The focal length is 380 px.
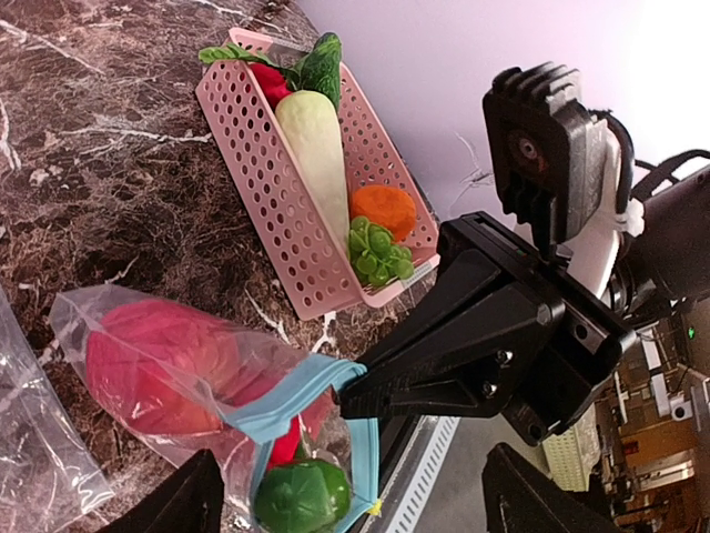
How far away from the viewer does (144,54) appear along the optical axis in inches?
12.41

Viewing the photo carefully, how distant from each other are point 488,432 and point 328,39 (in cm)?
58.5

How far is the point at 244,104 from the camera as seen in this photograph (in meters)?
0.312

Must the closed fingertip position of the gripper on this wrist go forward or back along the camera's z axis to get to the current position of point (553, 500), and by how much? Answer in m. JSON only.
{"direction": "back", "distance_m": 0.033}

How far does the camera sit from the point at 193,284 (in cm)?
27.8

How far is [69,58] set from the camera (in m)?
0.244

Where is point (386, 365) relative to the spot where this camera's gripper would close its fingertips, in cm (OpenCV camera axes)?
(1.2, -2.0, 3.7)

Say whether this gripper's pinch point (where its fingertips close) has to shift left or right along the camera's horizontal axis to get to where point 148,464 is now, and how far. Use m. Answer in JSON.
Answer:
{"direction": "left", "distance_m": 0.127}

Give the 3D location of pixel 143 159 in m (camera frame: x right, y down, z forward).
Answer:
(-0.170, -0.091, 0.281)

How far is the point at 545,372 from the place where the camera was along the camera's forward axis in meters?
0.140

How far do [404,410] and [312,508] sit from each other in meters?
0.054

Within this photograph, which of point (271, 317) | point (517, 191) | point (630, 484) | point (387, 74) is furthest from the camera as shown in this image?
point (630, 484)

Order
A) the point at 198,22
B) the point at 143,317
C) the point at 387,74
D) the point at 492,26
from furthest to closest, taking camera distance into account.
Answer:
the point at 387,74 → the point at 492,26 → the point at 198,22 → the point at 143,317

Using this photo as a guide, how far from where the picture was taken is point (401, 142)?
0.769m

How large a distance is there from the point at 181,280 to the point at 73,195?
10.6 centimetres

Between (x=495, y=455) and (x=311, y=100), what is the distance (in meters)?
0.294

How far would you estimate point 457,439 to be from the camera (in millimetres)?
465

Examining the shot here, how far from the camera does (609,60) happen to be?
508 millimetres

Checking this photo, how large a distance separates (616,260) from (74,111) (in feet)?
1.277

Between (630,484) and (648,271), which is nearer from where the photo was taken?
(648,271)

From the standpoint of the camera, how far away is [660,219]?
137mm

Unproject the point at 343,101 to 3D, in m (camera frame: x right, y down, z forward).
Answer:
(-0.003, -0.221, 0.474)

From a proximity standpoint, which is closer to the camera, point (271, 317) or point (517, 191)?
point (517, 191)

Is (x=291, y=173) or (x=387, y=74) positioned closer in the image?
(x=291, y=173)

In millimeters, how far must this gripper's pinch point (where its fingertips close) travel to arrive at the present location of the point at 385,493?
296

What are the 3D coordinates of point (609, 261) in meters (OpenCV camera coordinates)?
(0.102, -0.002, 0.122)

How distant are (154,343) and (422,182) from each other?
724 millimetres
